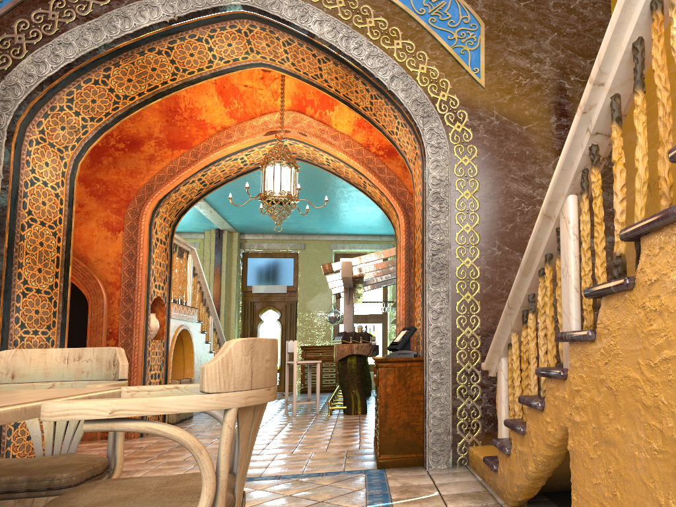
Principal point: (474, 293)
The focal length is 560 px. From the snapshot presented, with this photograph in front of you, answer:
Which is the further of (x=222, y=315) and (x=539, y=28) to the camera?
(x=222, y=315)

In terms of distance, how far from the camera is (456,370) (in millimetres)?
5444

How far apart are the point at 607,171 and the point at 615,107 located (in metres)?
3.56

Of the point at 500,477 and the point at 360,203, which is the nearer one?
the point at 500,477

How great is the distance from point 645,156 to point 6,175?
5.39 meters

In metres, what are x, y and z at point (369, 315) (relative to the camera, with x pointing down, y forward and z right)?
(0.64, 16.26, -3.00)

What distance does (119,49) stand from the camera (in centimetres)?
516

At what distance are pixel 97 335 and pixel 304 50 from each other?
16.2 ft

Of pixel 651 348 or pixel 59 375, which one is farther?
pixel 59 375

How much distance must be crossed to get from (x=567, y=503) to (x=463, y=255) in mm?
2549

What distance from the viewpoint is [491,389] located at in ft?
18.0

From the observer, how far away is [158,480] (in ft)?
6.68

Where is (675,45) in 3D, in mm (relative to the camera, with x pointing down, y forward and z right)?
(-892, 2019, 708)

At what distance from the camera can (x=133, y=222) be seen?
794 centimetres

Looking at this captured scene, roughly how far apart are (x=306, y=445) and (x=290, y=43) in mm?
4495

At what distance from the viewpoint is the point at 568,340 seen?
276cm

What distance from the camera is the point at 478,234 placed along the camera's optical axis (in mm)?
5610

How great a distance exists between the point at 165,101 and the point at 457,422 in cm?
640

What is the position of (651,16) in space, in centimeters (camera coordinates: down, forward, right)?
(-108, 218, 67)

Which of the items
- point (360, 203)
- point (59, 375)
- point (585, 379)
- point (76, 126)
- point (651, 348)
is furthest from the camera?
point (360, 203)

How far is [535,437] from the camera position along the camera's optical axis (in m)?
3.35

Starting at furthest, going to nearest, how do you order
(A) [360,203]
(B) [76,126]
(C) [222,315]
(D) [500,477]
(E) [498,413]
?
(C) [222,315] → (A) [360,203] → (B) [76,126] → (E) [498,413] → (D) [500,477]

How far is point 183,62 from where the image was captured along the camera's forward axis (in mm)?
5819
